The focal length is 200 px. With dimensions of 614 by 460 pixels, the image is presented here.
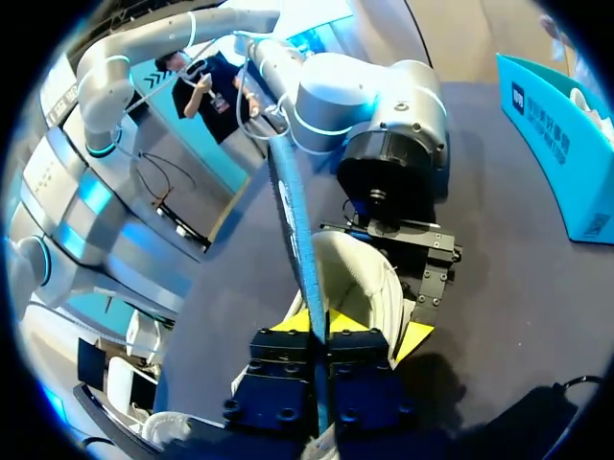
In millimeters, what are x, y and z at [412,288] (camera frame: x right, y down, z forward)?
(93, 54, 185)

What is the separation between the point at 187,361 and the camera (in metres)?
0.255

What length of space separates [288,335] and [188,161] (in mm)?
2452

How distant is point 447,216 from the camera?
0.681ft

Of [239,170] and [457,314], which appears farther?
[239,170]

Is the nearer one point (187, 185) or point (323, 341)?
point (323, 341)

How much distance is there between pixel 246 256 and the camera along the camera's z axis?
332 millimetres

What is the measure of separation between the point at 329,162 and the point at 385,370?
37.3 cm

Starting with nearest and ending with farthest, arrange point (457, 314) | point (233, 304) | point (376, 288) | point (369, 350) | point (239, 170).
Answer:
point (369, 350) → point (376, 288) → point (457, 314) → point (233, 304) → point (239, 170)

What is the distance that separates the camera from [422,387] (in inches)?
4.92

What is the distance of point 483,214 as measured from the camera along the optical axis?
0.184 m

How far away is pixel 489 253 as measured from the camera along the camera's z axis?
0.159 m

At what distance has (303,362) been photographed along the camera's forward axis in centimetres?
7.2

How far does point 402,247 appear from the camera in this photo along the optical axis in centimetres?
16.1

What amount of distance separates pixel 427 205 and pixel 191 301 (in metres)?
0.434

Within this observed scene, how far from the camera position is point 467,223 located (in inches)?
7.46

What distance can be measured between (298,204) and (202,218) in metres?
2.439

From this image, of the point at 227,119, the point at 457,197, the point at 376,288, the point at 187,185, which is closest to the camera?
the point at 376,288

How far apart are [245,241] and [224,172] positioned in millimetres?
2283

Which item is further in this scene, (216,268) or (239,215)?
(239,215)

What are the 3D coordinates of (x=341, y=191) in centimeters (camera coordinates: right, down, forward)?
(3.2, -7.1, 31.5)

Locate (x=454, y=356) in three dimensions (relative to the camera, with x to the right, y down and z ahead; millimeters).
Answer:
(120, 109, 127)

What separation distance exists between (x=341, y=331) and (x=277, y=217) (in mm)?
289
